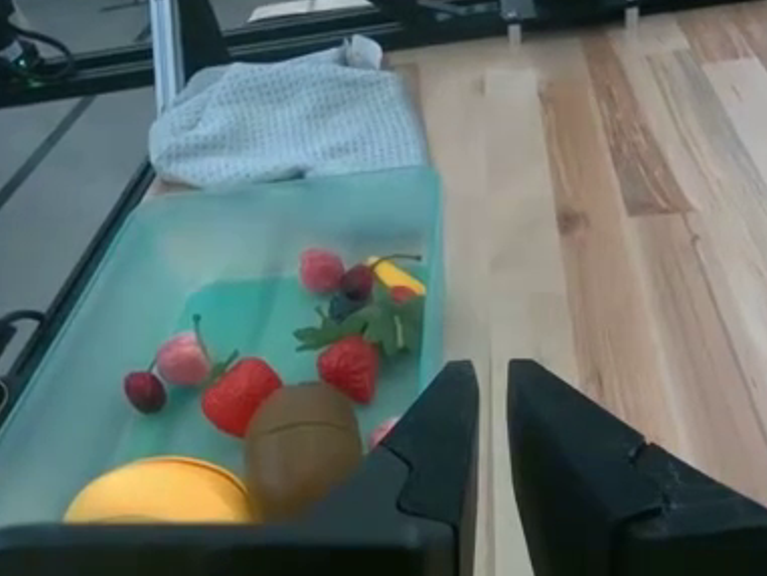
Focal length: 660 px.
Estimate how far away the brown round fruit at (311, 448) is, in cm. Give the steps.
Real size ≈ 4.9 cm
Edges: (246, 461), (359, 439)
Size in the image = √((359 - 246)² + (461 - 439)²) = 115 px
Depth = focal length × real size / size in the image = 660 × 4.9 / 115 = 28.1 cm
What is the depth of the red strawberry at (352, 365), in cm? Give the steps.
Real size ≈ 2.9 cm
Edges: (326, 348), (375, 380)
Size in the image = √((375 - 326)² + (380 - 348)²) = 59 px
Depth = focal length × real size / size in the image = 660 × 2.9 / 59 = 32.4 cm
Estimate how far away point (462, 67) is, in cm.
59.8
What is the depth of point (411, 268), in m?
0.395
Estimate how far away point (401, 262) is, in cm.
40.1
